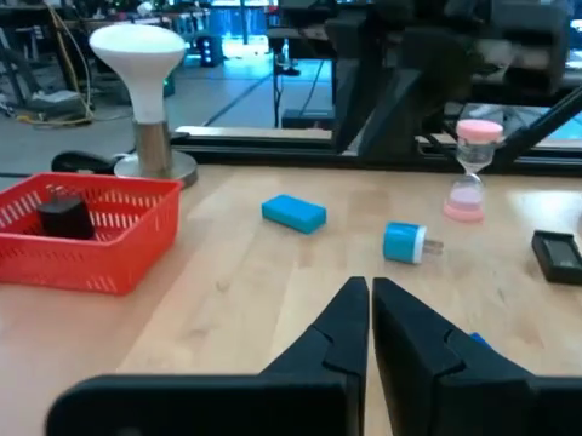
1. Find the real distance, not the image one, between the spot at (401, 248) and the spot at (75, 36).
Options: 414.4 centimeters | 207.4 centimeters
414.4 centimeters
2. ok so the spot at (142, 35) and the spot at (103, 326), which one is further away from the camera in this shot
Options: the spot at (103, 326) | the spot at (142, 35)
the spot at (142, 35)
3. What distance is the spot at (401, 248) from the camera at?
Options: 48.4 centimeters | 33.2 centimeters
33.2 centimeters
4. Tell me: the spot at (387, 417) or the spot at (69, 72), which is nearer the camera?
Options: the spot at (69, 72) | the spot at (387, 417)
the spot at (387, 417)
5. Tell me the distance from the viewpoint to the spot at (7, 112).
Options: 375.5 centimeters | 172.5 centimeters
375.5 centimeters
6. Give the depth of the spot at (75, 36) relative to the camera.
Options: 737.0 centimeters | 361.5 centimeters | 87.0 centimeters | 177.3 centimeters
361.5 centimeters
